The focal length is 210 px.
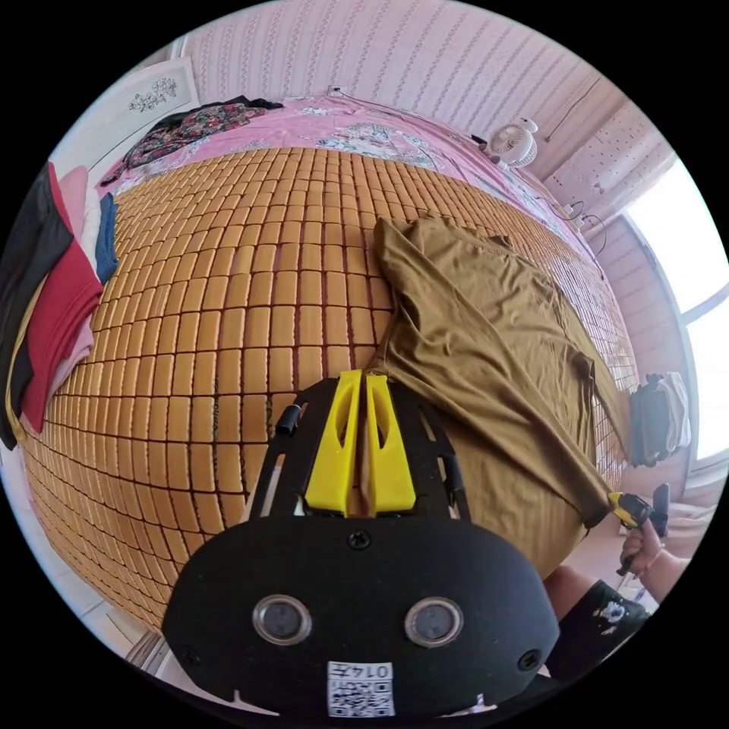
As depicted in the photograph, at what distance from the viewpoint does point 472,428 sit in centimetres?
23.4

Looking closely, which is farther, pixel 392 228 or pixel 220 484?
pixel 392 228

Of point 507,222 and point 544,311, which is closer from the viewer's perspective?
point 544,311

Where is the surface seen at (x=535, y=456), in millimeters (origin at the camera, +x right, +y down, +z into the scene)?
(260, 130, 251)

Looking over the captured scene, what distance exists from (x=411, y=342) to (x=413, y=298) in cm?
6.0

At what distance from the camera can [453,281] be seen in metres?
0.29

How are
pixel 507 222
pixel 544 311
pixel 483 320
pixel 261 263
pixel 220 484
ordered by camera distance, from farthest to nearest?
1. pixel 507 222
2. pixel 544 311
3. pixel 483 320
4. pixel 261 263
5. pixel 220 484

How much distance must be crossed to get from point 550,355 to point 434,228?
31.7 centimetres

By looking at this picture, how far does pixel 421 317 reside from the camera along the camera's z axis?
0.25m

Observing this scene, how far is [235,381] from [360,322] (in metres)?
0.15

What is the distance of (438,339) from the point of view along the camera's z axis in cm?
25.4

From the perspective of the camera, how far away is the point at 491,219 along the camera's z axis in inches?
15.77

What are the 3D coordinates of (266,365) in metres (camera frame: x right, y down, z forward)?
(-0.101, -0.006, 0.203)

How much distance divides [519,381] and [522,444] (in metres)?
0.09

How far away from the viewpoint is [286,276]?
22.9 cm

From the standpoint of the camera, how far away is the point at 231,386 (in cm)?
18.9

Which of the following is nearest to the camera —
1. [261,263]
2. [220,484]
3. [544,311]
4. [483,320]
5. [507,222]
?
[220,484]

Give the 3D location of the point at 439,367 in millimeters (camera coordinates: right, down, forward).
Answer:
(87, -6, 245)

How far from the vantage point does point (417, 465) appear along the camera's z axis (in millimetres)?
72

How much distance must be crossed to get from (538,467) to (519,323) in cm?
24.0

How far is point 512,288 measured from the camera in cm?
33.1

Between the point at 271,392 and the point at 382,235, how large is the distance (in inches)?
9.90

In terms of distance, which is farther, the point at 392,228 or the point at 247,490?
the point at 392,228
